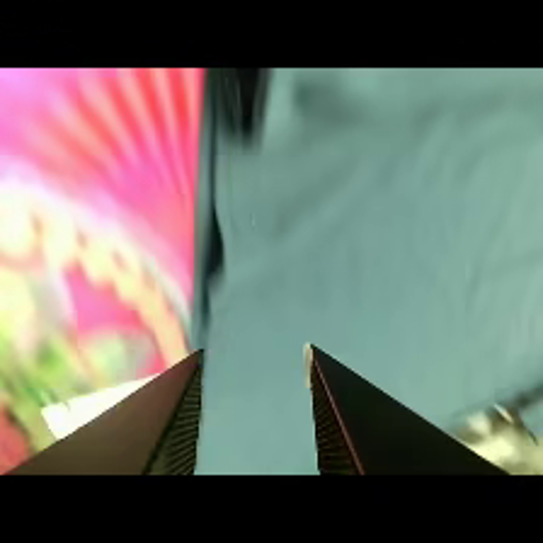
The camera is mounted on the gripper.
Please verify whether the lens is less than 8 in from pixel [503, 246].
no

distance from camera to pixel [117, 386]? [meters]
0.287 m

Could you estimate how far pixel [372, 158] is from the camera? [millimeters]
310 mm

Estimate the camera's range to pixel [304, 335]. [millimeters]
348 mm

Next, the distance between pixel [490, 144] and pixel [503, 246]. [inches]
3.7 in

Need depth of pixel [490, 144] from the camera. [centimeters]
36.1 cm

